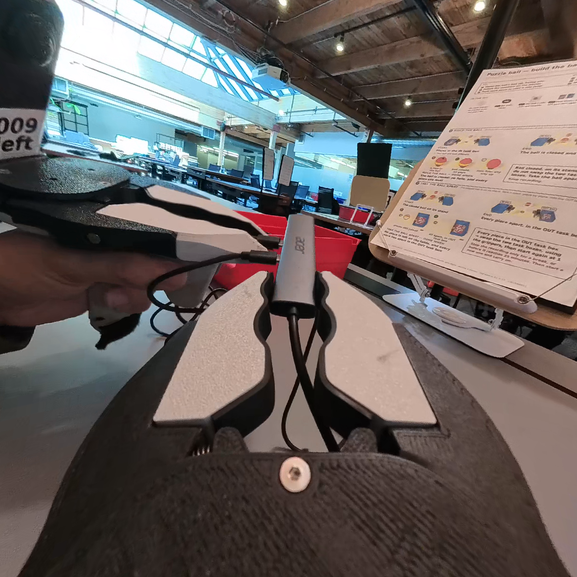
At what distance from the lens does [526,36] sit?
3.51m

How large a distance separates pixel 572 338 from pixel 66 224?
93.69 inches

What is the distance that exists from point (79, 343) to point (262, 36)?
655.4cm

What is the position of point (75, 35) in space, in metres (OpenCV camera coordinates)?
(-3.873, -4.583, 4.936)

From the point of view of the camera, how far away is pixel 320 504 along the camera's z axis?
0.04m

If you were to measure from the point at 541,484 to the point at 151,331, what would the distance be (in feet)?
1.21

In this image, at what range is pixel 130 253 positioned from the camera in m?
0.15

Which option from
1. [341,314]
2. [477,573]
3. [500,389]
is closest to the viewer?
[477,573]

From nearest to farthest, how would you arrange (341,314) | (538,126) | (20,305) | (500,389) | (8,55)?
1. (341,314)
2. (8,55)
3. (20,305)
4. (500,389)
5. (538,126)

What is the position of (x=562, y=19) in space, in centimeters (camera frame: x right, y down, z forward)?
(260.6, -254.1, 246.0)

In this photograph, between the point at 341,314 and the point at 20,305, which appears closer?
the point at 341,314

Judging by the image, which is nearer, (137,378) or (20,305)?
(137,378)

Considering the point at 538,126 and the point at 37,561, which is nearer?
the point at 37,561

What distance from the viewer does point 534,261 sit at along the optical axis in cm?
34.6

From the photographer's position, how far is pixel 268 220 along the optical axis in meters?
0.62

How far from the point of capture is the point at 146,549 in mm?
41

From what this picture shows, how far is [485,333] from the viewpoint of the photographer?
47.0 cm

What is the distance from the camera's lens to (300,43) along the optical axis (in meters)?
4.96

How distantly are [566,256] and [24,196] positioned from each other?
20.69 inches

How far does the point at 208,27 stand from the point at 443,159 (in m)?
5.95

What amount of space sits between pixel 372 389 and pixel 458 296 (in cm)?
297.7

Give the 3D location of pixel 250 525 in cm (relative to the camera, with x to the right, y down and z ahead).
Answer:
(-0.6, 4.0, 4.3)

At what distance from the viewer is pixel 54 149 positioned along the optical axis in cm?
426.9
